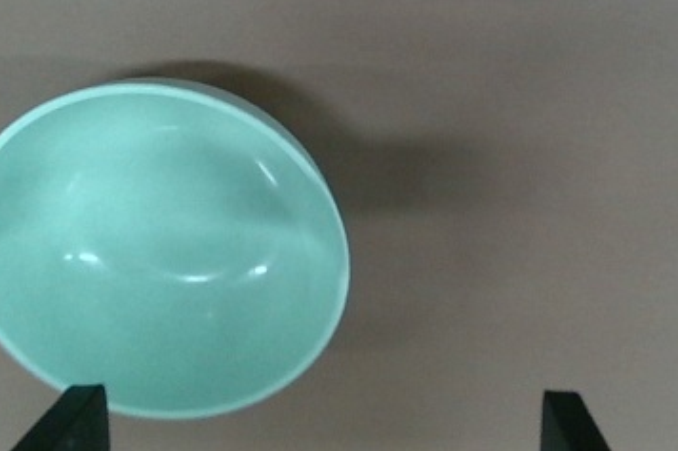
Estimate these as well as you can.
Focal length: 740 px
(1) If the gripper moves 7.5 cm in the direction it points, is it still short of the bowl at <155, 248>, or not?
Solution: Yes
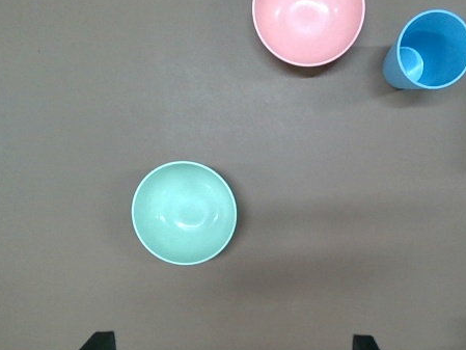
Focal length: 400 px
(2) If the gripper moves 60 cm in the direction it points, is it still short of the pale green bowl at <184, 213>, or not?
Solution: No
